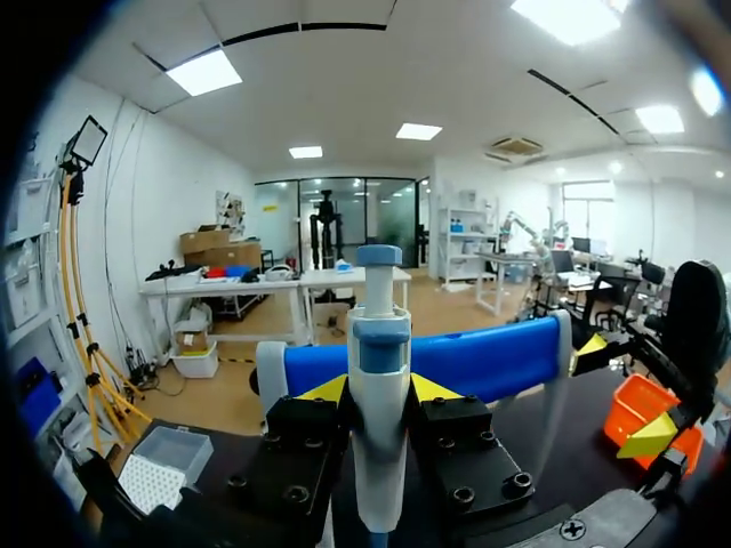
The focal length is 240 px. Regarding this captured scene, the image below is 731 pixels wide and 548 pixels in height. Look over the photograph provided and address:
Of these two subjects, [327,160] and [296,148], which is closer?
[296,148]

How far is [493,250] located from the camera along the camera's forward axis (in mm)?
4447

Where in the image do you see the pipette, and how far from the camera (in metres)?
(379,331), 0.087 metres

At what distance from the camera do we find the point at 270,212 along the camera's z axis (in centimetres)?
527.4

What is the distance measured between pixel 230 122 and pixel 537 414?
377.7cm

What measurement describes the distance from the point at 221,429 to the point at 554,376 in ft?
5.408

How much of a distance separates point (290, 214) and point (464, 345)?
5.896m

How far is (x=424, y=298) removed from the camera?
3.657 m

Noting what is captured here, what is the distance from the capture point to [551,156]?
9.967 feet

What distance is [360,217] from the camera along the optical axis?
563.7 cm

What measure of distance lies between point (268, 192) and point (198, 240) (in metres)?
3.404

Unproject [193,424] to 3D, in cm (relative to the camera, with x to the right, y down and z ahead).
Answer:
(-118.4, 89.7, 103.6)

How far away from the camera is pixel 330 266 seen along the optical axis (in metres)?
3.077

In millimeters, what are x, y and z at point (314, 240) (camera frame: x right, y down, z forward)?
(-796, -583, 3014)

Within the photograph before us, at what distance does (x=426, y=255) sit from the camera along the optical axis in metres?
5.886

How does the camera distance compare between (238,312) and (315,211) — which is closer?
(238,312)

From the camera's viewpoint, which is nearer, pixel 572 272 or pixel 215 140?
pixel 572 272

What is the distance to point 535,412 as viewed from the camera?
1.250 ft
